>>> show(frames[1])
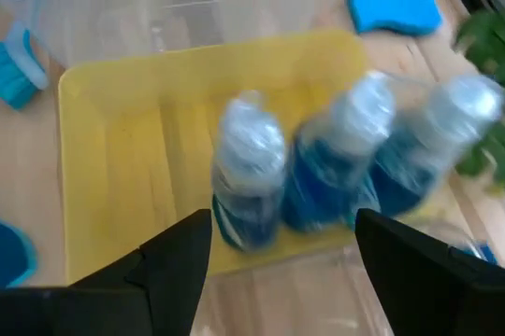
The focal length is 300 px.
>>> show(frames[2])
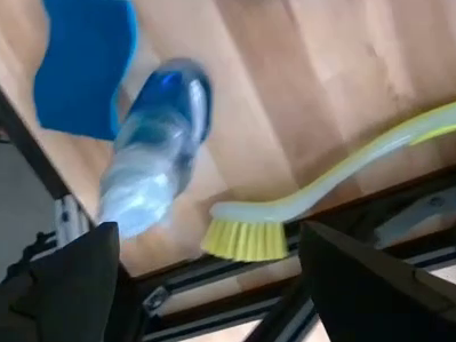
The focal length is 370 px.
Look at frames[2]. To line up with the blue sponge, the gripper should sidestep left.
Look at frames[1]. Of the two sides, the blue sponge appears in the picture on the right.
